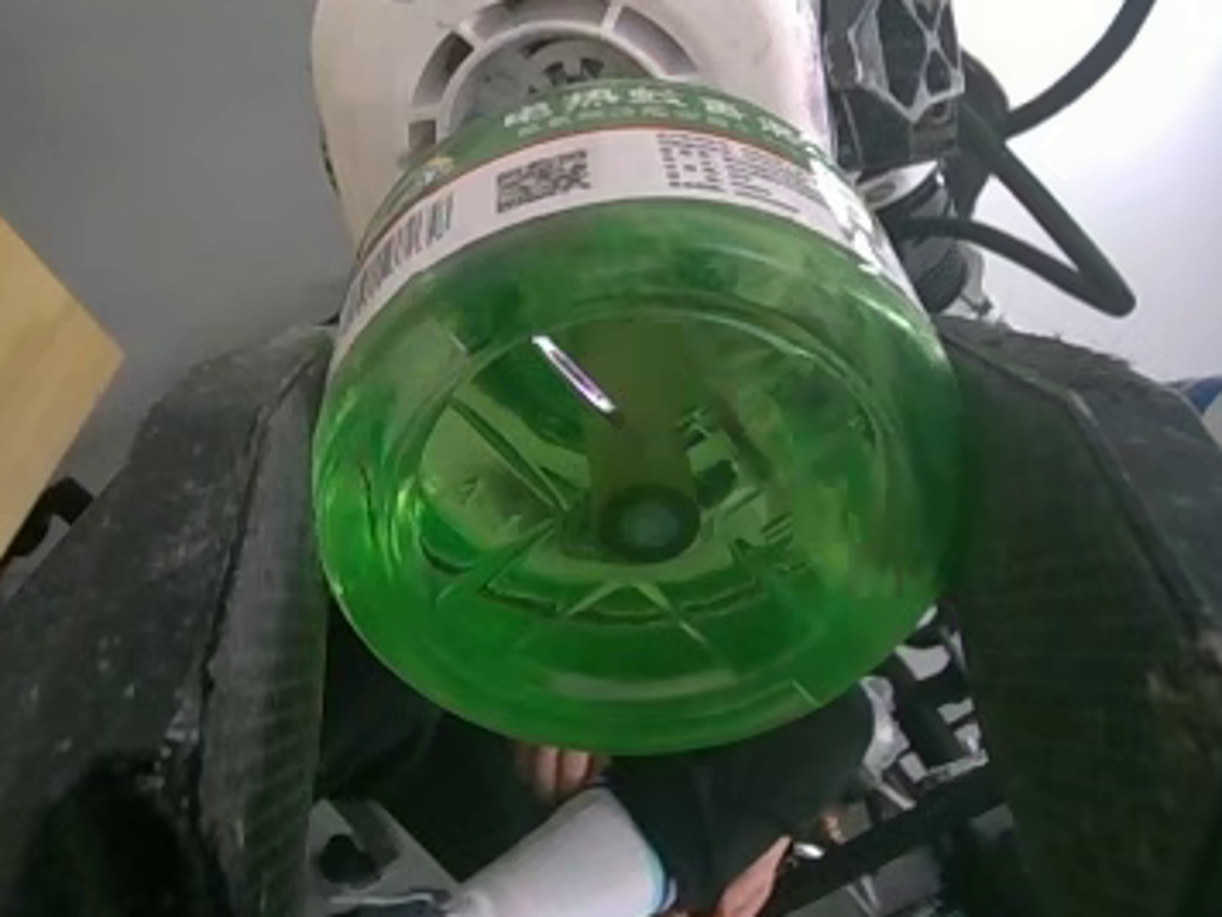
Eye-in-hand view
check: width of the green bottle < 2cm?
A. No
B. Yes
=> A
